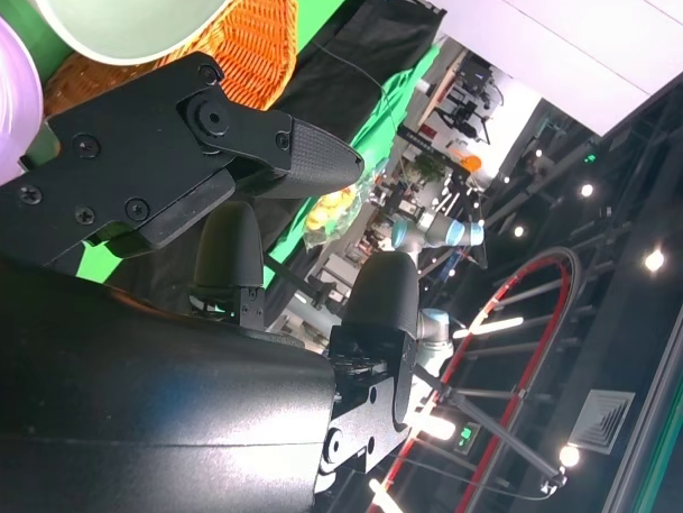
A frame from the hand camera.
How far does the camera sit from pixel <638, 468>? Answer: 220.5 centimeters.
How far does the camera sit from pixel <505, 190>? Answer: 513.7 centimeters.
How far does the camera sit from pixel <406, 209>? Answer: 134.6 centimeters.
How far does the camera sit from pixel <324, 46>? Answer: 112.6 centimeters.
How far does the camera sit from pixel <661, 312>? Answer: 269.6 centimeters.
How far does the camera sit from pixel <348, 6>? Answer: 110.5 centimeters.
